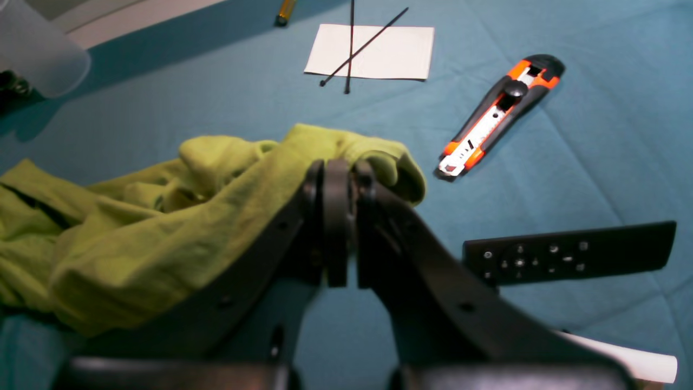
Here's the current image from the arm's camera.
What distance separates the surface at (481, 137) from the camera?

277 mm

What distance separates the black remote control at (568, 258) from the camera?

217 mm

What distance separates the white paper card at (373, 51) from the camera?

344 mm

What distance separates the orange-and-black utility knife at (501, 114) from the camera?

280 mm

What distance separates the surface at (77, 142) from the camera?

342 mm

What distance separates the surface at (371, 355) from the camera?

229 mm

